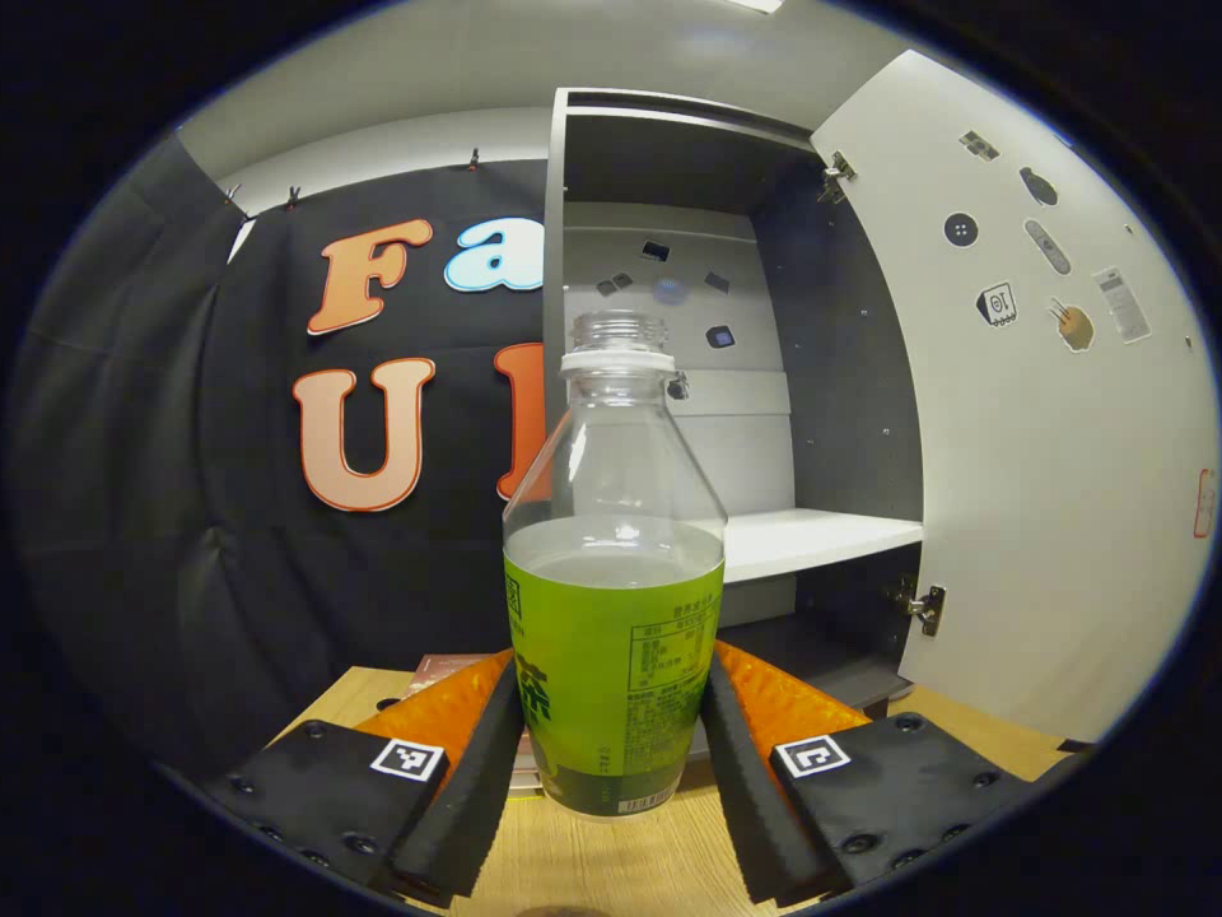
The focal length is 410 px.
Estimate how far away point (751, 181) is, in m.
0.482
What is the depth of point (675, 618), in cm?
9.2
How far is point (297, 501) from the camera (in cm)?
64.6
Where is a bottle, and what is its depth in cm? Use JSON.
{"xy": [615, 513], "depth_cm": 9.6}
